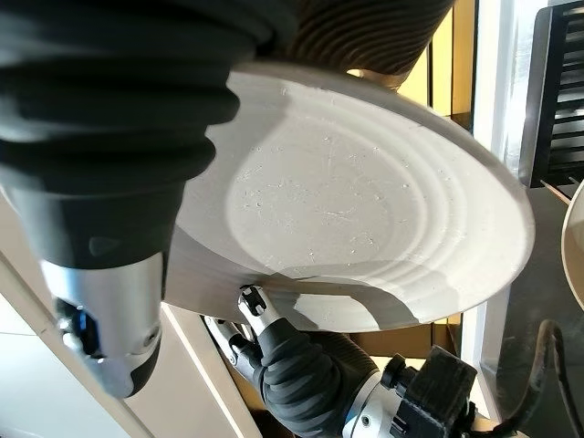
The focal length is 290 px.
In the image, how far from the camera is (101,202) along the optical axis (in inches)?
2.42

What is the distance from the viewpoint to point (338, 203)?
0.157 meters

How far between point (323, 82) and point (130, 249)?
69 mm

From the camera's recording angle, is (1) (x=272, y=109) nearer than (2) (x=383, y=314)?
Yes

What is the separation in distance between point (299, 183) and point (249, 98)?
0.199ft

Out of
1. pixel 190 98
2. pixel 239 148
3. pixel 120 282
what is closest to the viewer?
pixel 190 98

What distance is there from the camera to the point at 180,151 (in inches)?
2.48

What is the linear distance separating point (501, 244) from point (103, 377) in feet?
0.586

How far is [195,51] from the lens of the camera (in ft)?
0.170

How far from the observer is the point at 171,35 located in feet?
0.158

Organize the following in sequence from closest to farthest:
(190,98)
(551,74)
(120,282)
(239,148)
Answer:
(190,98)
(120,282)
(239,148)
(551,74)

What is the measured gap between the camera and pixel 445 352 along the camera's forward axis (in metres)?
0.173

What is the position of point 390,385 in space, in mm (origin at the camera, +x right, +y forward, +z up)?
(68, 177, -93)

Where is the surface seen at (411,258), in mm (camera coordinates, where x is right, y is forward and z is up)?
(82, 178, -16)

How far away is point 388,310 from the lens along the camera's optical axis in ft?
0.717

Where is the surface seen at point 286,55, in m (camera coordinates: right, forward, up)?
(0.002, 0.077, 0.048)

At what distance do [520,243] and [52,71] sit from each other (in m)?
0.163

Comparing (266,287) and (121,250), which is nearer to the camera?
(121,250)

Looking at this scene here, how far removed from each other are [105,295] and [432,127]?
0.110 meters

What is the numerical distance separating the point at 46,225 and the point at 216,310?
191mm

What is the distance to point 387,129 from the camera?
101mm

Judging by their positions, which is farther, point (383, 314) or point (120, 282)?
point (383, 314)

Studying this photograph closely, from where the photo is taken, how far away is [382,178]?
0.132 metres
